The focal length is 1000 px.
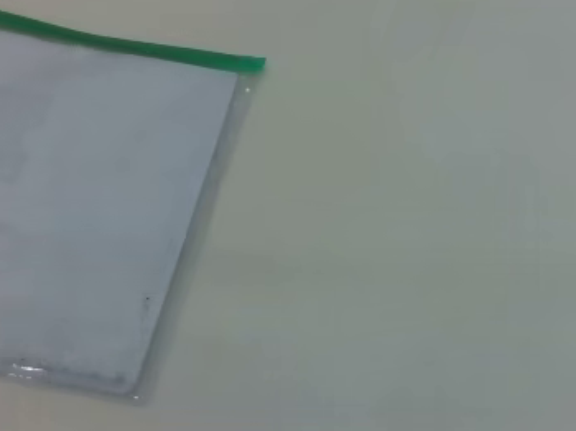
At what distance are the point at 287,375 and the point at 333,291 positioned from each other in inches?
2.18

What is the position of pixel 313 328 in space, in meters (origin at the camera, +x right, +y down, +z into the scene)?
(0.013, 0.059, 0.521)

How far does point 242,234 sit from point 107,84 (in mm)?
137

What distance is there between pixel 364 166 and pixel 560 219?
0.381 feet

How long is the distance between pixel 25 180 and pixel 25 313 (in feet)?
0.286

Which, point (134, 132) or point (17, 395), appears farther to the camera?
point (134, 132)

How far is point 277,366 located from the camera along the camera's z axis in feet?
1.668

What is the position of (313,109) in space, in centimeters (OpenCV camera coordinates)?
(1.5, -6.4, 60.8)

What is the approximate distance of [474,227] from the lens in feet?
1.825

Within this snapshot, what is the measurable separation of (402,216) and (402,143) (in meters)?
0.052

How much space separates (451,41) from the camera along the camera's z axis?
2.097ft

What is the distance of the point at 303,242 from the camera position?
1.812 ft

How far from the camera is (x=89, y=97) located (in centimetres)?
61.4

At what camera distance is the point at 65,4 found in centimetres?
66.0

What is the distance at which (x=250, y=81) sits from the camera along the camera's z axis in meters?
0.621

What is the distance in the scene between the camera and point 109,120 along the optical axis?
60.4 cm

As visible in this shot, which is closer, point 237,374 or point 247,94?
point 237,374

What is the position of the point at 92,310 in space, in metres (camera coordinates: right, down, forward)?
(-0.101, 0.050, 0.529)

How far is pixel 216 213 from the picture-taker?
56.5 cm

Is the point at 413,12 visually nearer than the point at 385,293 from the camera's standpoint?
No

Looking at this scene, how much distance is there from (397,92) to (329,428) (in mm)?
225
